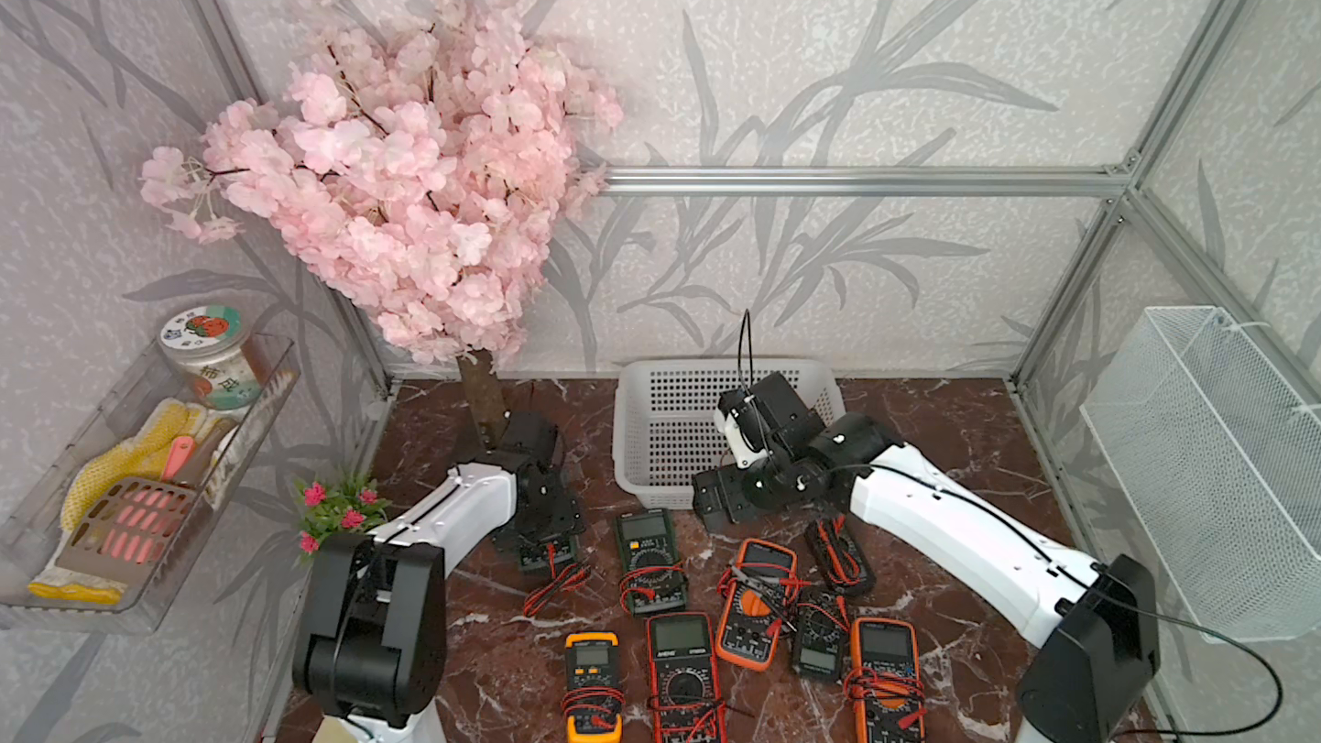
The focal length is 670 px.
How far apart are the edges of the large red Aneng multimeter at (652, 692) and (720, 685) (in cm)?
8.5
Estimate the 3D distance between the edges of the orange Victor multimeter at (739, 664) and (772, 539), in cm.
17.8
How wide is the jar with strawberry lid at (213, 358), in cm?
7.5
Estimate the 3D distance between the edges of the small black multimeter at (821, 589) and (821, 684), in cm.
12.0
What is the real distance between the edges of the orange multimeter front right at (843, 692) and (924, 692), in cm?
9.8
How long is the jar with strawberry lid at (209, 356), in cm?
11.3
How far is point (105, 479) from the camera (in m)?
0.641
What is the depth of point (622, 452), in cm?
99.5
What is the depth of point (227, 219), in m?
0.627
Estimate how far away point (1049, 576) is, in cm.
48.0
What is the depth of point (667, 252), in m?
1.079
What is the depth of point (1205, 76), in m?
0.839
